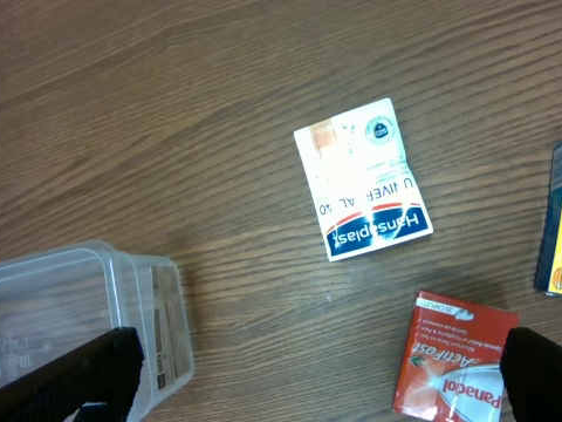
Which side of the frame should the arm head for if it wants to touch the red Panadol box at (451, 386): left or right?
Right
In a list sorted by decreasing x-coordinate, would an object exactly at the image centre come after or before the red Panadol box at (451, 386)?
After
